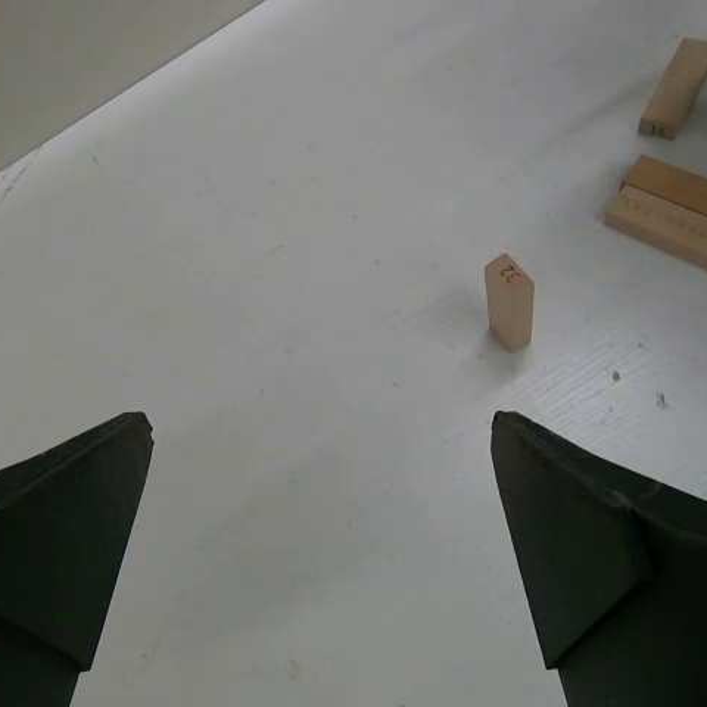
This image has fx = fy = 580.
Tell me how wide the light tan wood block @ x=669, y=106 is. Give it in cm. Approximately 2.5 centimetres.
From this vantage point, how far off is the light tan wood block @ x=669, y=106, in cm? Approximately 38.0 centimetres.
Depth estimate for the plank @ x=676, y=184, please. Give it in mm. It's roughly 357 millimetres from the lens.
